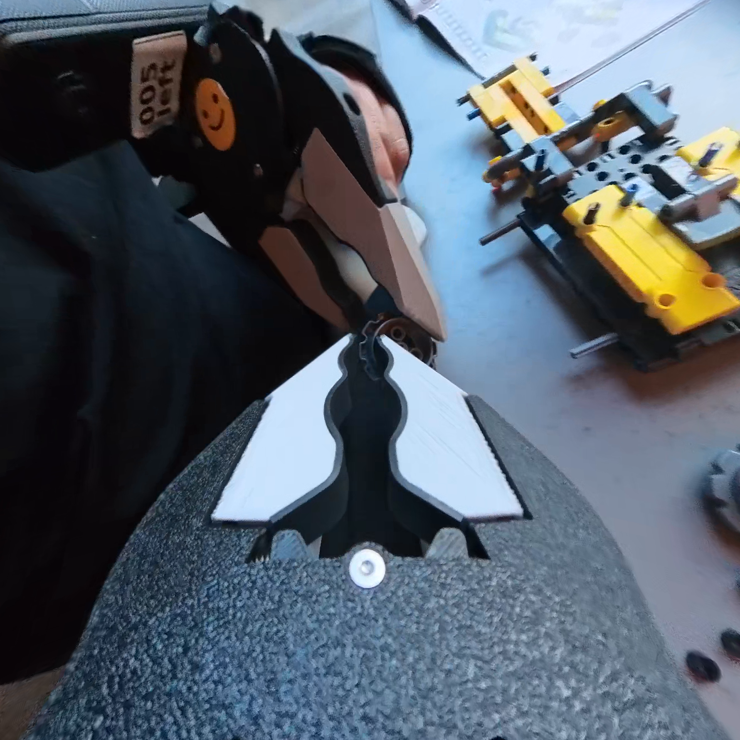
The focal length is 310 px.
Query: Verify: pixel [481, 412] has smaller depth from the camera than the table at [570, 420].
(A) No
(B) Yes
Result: B
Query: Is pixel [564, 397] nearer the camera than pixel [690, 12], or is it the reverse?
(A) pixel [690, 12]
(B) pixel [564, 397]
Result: B
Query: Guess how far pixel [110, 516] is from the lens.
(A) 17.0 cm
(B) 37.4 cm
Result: A
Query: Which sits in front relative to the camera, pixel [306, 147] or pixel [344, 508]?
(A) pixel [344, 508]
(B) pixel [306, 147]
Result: A
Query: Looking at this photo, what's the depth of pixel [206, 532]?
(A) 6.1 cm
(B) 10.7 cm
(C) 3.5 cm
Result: A
